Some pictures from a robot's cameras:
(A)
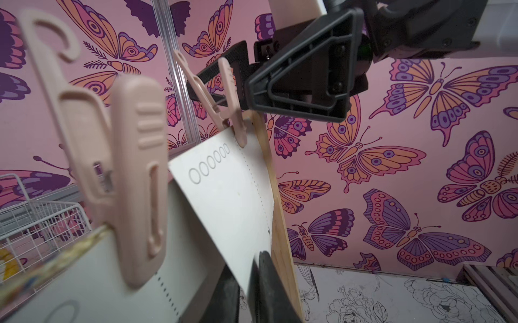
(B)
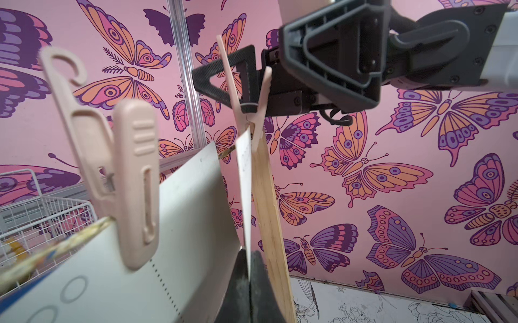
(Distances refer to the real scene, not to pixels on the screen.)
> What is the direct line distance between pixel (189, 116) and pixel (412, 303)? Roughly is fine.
80 cm
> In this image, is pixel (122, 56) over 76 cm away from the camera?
no
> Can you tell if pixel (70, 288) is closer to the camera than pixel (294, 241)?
yes
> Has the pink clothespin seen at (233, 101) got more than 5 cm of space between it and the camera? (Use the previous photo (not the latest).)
yes
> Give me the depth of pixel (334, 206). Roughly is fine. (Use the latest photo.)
53 cm
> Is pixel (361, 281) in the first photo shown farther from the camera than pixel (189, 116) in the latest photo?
no
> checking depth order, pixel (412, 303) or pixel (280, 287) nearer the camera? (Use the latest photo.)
pixel (280, 287)
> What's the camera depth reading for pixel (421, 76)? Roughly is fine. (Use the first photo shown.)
40 cm
